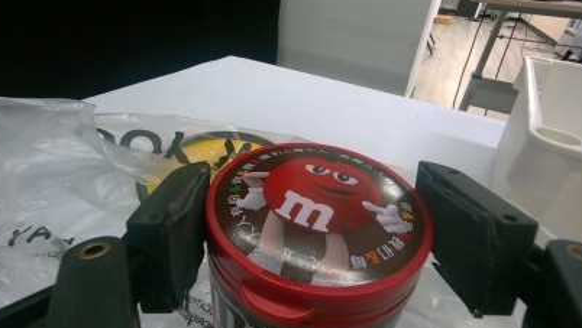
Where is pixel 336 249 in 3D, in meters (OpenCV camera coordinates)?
(0.009, 0.018, 0.066)

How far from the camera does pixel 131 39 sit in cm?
98.8

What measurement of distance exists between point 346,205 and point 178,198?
1.53 inches

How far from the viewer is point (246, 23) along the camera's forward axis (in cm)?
135.9

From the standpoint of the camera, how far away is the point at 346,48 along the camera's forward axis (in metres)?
1.638

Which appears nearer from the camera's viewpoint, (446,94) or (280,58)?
(280,58)

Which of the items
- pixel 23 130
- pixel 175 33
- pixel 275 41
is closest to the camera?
pixel 23 130

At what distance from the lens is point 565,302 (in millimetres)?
52

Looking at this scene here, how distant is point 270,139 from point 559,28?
513.9 cm

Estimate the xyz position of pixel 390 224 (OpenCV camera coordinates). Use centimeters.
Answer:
(2.3, 1.4, 7.2)

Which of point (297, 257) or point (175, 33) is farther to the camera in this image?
point (175, 33)

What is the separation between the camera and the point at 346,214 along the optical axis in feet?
0.241

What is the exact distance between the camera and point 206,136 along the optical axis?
217 mm

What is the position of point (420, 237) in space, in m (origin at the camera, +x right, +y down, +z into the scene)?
(0.029, 0.017, 0.071)

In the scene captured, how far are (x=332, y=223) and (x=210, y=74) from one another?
37.3 centimetres

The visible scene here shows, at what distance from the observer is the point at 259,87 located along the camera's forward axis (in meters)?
0.378

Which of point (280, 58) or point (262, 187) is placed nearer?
point (262, 187)

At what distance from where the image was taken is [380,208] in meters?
0.076

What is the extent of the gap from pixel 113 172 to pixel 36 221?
0.049 m

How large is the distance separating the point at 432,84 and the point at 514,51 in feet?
5.731

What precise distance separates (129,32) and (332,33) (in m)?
1.011

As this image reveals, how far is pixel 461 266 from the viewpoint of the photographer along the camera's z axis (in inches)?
2.92

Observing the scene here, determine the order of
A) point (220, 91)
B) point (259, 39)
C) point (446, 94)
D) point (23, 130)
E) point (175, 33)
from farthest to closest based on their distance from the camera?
point (446, 94), point (259, 39), point (175, 33), point (220, 91), point (23, 130)
